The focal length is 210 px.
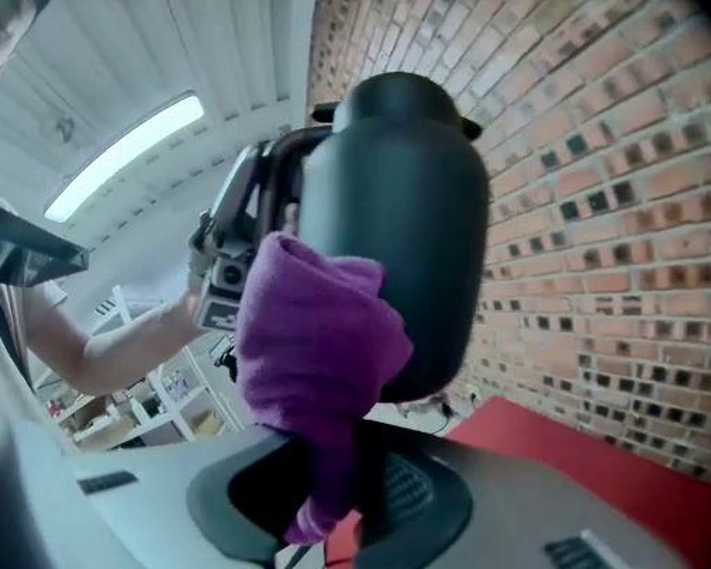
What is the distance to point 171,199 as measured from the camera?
1.67 metres

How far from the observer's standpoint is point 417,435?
0.08m

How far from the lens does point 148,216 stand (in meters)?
1.61

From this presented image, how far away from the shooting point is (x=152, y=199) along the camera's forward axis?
1.54 m

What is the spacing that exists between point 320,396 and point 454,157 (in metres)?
0.13

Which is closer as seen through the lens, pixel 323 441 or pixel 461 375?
pixel 323 441

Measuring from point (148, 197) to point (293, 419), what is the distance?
8.593ft

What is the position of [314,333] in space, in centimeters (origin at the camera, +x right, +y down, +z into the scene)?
(-1.8, 2.1, 8.9)

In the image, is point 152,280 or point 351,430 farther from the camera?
point 152,280

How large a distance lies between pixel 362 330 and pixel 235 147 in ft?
7.95

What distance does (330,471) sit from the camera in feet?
0.26

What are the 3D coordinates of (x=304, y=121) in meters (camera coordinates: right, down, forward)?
(-0.359, -1.264, 1.413)

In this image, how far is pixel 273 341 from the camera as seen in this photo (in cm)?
8.8

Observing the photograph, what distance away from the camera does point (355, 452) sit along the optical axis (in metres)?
0.09

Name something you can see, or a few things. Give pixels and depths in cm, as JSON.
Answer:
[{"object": "kettle", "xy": [400, 230], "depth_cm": 9.2}]

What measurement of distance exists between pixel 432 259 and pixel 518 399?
107.2 cm

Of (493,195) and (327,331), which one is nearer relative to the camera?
(327,331)

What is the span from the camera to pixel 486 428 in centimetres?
44.6
